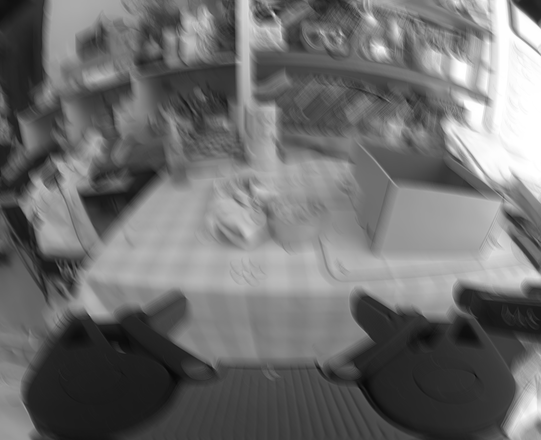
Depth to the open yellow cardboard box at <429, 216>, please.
0.308 metres

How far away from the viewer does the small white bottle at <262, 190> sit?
0.473 metres

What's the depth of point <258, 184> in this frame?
0.532 metres

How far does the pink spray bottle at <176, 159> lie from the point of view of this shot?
0.506 metres

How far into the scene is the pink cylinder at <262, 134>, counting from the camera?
0.592 metres

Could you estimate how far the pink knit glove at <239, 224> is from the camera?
0.355 metres

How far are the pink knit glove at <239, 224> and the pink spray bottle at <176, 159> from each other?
0.268 metres

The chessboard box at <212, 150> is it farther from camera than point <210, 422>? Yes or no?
Yes

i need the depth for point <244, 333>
0.351 metres

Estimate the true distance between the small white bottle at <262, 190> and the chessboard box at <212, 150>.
0.235 metres

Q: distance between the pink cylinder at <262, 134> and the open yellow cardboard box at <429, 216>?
0.436 metres

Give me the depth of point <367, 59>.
0.617 metres

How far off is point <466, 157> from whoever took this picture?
0.548 metres

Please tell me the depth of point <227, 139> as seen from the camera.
0.702 metres

